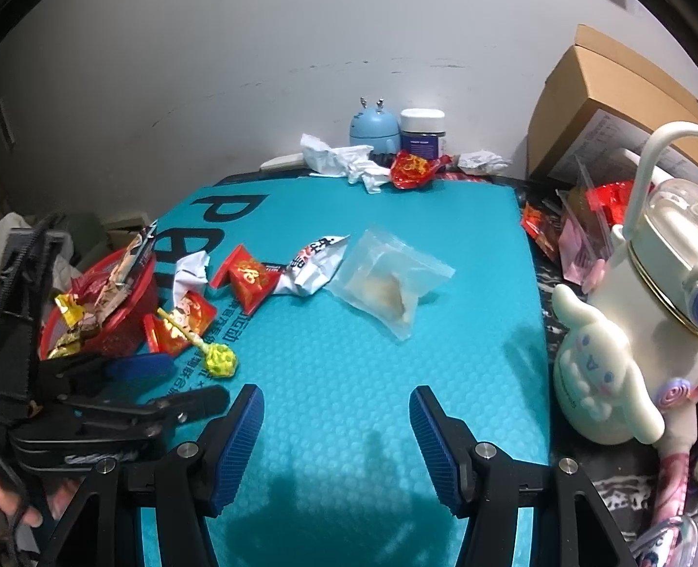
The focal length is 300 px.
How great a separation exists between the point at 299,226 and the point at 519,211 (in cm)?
27.5

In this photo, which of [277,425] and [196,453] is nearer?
[196,453]

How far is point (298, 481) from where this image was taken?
147 mm

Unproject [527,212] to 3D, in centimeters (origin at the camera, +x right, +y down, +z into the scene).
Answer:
(22.0, -9.2, 31.7)

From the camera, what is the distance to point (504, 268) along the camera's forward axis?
25.0cm

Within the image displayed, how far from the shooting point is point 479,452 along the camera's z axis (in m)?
0.070

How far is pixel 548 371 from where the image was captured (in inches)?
6.62

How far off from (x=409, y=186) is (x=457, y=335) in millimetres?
245

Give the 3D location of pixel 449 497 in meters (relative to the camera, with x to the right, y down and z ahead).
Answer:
(0.029, 0.057, 0.063)

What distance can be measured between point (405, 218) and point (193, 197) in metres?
0.426

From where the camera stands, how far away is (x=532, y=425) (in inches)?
5.61

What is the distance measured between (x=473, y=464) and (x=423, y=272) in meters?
0.159

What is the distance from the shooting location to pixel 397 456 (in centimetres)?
15.0

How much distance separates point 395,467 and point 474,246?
0.220 metres

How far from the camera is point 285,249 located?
0.329 meters

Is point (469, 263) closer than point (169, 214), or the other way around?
point (469, 263)

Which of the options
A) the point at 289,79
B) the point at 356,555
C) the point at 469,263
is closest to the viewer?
the point at 356,555

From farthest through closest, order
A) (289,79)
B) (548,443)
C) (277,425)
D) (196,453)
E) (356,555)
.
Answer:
1. (289,79)
2. (277,425)
3. (548,443)
4. (356,555)
5. (196,453)

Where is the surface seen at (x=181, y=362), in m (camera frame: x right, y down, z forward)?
(-0.147, 0.067, 0.227)

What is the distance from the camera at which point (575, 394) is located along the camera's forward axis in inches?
4.69

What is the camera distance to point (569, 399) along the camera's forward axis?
13.7 centimetres

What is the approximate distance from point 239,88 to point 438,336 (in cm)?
58.2
